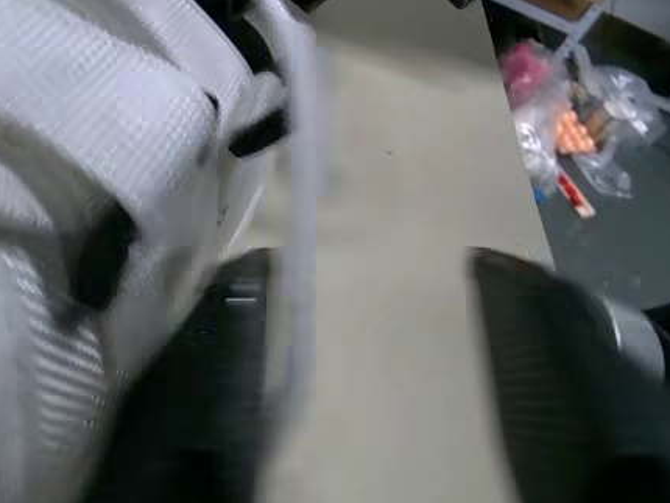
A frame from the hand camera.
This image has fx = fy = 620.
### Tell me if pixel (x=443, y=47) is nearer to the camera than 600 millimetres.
yes

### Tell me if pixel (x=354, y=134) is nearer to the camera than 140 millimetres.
no

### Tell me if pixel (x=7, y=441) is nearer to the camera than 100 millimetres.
yes

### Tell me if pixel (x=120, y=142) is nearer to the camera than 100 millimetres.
yes

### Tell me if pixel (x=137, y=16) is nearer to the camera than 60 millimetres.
no

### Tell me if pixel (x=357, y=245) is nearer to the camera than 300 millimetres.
yes

